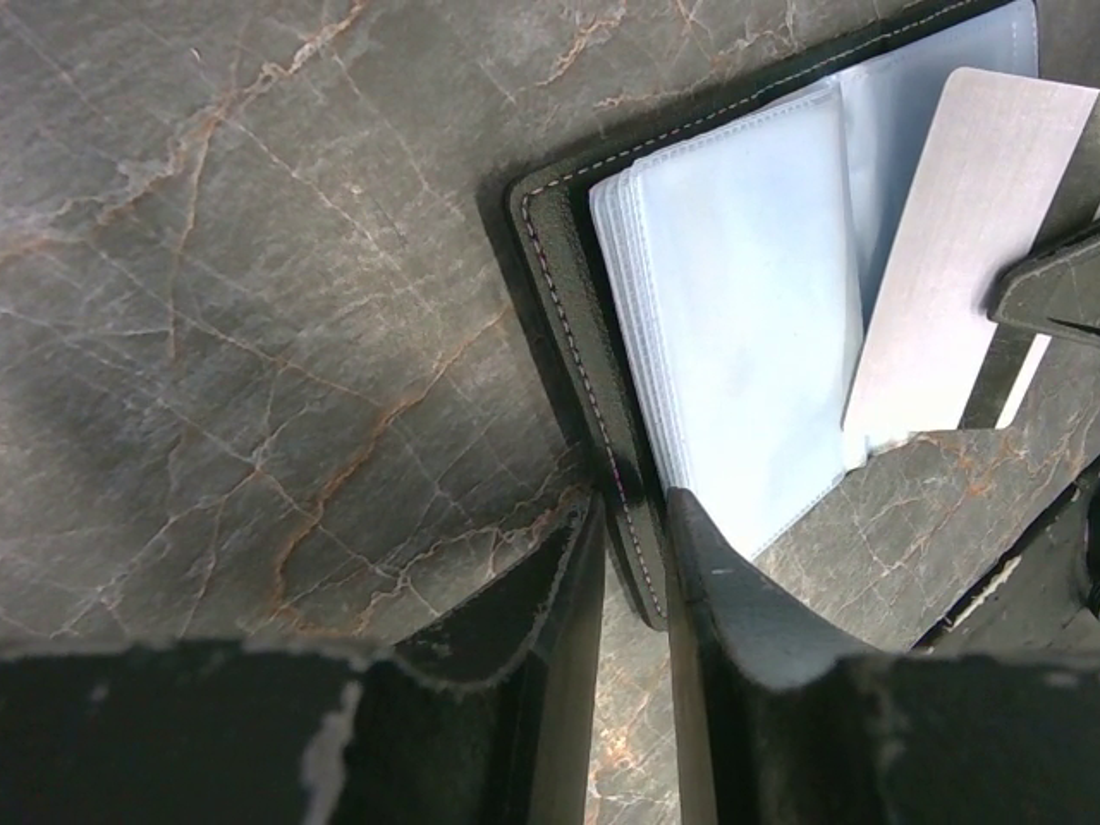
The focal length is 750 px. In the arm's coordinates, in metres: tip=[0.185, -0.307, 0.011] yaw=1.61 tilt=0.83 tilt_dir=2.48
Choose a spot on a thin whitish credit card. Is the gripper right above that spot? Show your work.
Thin whitish credit card: at (1035, 150)
Where the gripper would land: (629, 507)
Offset right in the image ~ 0.092 m
Offset up in the image ~ 0.069 m
Image right, in the arm's axes = (cos(yaw), sin(yaw)) = (cos(1.61), sin(1.61)) = (-0.039, 0.999)
Image up, in the arm's axes = (-sin(yaw), cos(yaw)) = (-0.999, -0.039)
Move = offset right * image right + offset up * image up = 0.092 * (-0.039, 0.999) + 0.069 * (-0.999, -0.039) = (-0.073, 0.089) m
Target = tip + move = (0.185, -0.307) + (-0.073, 0.089) = (0.112, -0.218) m
Distance to move = sqrt((-0.073)**2 + 0.089**2) = 0.115 m
Lined up (within 0.02 m)? 0.115 >= 0.02, so no
